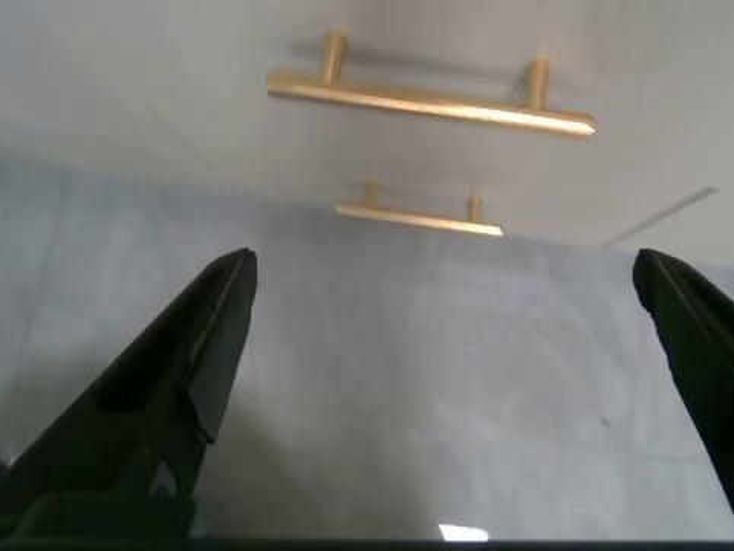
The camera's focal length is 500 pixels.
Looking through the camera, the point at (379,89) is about 249 millimeters away.
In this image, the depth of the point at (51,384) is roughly 679 millimeters.
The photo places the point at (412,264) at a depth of 662 millimeters.
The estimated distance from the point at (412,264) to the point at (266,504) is 360 millimeters.
